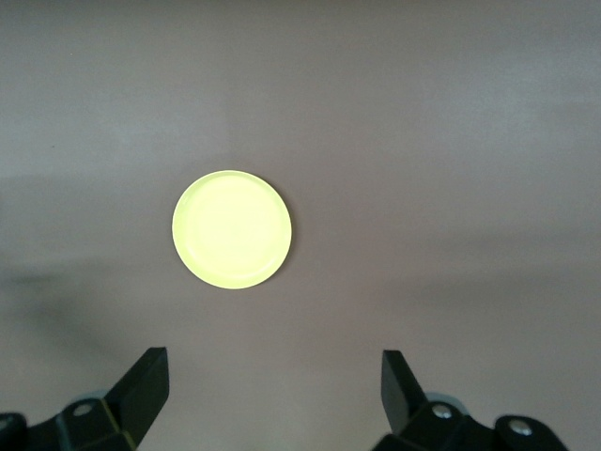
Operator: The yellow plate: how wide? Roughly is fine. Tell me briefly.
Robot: From the image, the width of the yellow plate is estimated at 18 cm.
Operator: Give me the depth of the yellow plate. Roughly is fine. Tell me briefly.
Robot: The range from the camera to the yellow plate is 56 cm.
